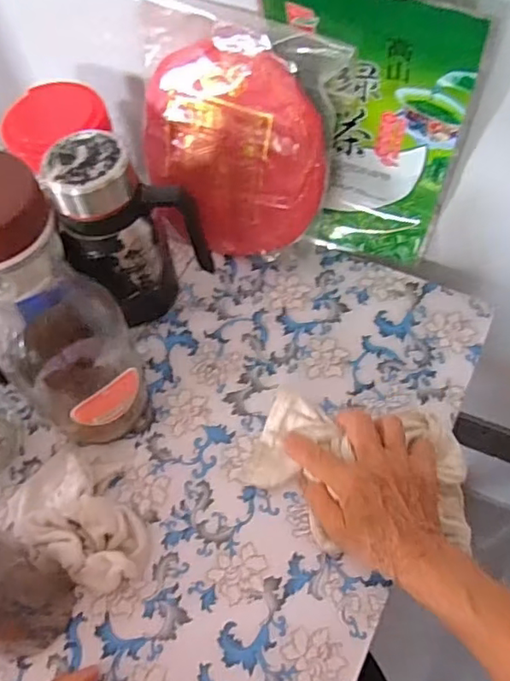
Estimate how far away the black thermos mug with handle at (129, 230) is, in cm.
50.2
